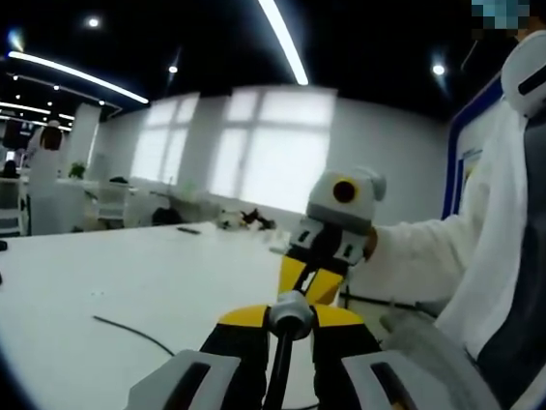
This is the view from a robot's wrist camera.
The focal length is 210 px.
The distance from the gland seen at column 290, row 313 to the point at column 236, row 153 is 2.9 m.
Along the camera's viewing axis, the point at column 273, row 115 is 2.7 m out.
The distance between the lens and the point at column 244, row 292 is 0.7 m.
